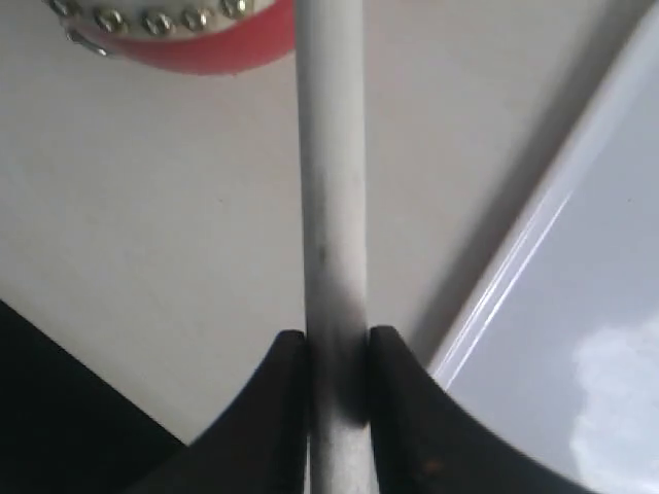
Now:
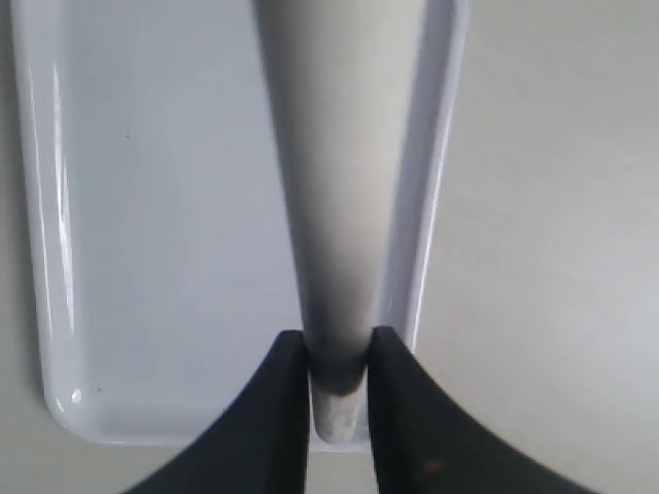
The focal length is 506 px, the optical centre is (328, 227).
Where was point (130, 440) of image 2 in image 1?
hidden
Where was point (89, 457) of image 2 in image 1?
hidden
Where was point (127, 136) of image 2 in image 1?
[625, 201]
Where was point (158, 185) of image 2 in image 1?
[623, 255]
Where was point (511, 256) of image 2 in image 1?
out of view
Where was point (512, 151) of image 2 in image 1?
out of view
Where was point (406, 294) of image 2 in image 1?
out of view
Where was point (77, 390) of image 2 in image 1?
hidden
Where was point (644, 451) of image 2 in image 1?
out of view
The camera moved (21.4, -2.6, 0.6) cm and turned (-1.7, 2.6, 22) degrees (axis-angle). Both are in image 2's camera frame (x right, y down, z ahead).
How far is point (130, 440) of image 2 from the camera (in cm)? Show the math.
Same point in image 1: hidden, so can't triangulate
Depth ≈ 29.5 cm
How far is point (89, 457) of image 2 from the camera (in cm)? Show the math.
Same point in image 1: hidden, so can't triangulate
Depth ≈ 29.7 cm
